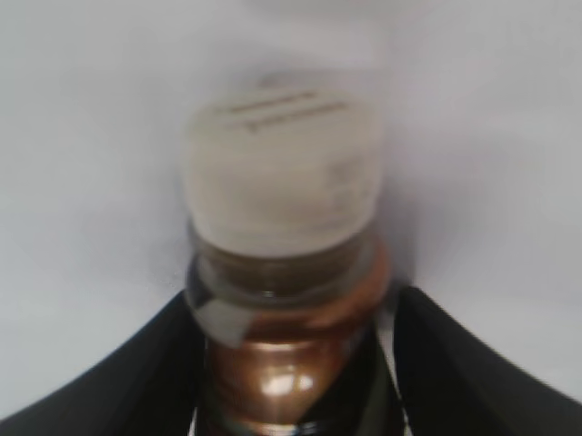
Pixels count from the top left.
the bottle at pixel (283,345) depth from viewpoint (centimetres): 8.2
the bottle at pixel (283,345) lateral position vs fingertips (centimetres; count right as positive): -0.4
